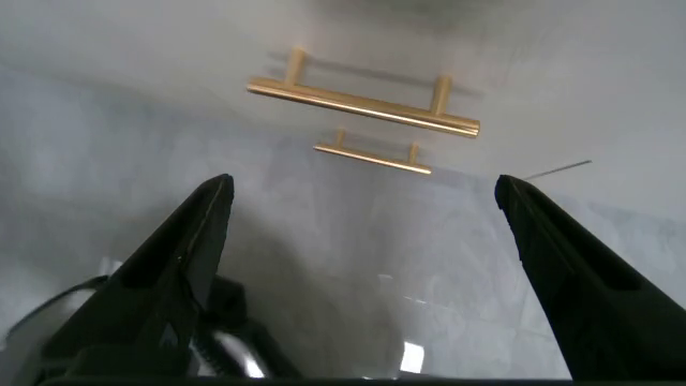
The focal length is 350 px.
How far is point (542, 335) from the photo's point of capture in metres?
0.596

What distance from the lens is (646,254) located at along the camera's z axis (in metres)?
0.588

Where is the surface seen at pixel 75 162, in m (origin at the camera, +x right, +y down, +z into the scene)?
(-0.565, -0.064, 0.732)

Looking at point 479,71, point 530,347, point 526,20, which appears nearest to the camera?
point 526,20

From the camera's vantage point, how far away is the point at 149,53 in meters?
0.361

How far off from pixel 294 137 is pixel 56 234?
553 mm

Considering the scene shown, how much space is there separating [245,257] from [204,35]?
0.466m

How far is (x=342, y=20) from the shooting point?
20.8cm

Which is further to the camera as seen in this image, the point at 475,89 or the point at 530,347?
the point at 530,347

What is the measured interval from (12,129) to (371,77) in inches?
35.14

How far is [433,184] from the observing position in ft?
2.071

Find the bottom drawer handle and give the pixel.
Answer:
[373,158]

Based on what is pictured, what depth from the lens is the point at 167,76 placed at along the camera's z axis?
44.1cm

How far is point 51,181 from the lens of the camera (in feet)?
2.421

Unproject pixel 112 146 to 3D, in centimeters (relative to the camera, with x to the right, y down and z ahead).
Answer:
(-48.0, -9.6, 72.2)

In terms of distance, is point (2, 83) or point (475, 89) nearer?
point (475, 89)

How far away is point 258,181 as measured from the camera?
0.673m

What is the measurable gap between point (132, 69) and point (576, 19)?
1.570 feet
